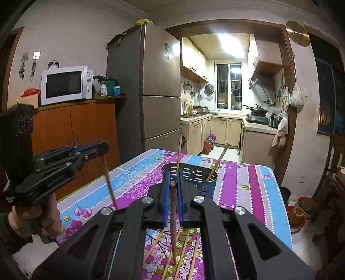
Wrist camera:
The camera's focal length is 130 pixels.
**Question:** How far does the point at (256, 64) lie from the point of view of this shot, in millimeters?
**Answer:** 1338 mm.

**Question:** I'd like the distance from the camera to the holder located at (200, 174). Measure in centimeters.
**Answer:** 36.8 cm.

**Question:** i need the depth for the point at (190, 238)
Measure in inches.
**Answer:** 10.6 in.

